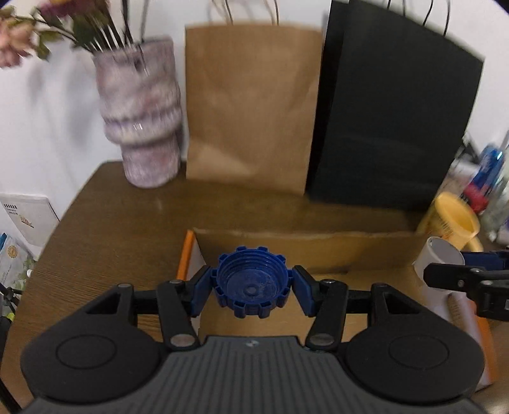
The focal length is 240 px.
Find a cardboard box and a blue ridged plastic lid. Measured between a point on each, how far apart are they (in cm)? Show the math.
Cardboard box: pixel (358, 259), depth ≈ 27.4 cm
Blue ridged plastic lid: pixel (251, 281), depth ≈ 14.7 cm
Gap in the image plane ≈ 13.3 cm
Depth gap = 27.4 - 14.7 = 12.7 cm
Total distance = √(gap in the image plane² + depth gap²) = √(13.3² + 12.7²) = 18.4 cm
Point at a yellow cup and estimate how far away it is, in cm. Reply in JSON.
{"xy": [449, 219], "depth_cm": 26.7}
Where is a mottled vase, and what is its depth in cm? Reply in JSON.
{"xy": [136, 81], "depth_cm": 24.9}
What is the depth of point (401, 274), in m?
0.284
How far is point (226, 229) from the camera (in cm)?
33.4
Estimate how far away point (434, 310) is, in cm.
23.2
